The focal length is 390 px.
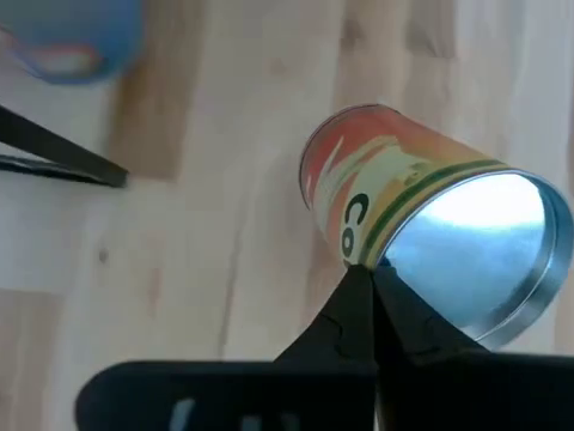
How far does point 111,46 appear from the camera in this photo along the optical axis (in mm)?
194

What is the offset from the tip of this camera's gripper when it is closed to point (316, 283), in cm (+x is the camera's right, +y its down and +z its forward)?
(-0.3, 2.2, 12.7)

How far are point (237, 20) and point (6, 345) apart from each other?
0.23 metres

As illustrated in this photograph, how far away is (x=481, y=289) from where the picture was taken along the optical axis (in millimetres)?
129

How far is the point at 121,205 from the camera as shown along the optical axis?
23.5 centimetres

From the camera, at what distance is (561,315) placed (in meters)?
0.24

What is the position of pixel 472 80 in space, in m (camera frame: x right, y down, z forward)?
(0.128, -0.093, 0.254)

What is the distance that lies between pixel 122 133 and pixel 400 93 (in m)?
0.18

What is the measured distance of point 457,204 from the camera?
118 mm

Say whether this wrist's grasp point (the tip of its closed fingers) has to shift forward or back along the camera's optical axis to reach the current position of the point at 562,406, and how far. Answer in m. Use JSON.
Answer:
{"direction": "back", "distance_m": 0.075}

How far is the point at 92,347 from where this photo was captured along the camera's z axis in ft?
0.74

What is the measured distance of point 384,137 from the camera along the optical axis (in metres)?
0.14

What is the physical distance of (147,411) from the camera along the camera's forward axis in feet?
0.12

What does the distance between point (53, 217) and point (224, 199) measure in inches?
3.80

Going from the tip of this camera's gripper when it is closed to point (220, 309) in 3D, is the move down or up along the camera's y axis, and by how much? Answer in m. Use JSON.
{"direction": "down", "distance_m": 0.036}

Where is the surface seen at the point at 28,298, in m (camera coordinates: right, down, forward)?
(-0.143, 0.046, 0.227)

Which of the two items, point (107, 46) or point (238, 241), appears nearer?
point (107, 46)

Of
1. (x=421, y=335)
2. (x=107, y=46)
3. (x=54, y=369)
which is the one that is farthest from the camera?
(x=54, y=369)

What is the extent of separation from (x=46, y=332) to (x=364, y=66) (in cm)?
24.7

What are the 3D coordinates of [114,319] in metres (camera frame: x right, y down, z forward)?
(-0.097, 0.059, 0.228)

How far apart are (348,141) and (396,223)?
58 millimetres

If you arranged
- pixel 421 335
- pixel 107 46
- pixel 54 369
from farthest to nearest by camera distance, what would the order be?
1. pixel 54 369
2. pixel 107 46
3. pixel 421 335

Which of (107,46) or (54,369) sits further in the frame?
(54,369)

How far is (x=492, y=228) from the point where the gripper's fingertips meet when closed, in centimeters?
5.2

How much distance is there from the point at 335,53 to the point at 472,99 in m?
0.10

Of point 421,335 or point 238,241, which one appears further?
point 238,241

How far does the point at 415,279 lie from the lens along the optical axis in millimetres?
124
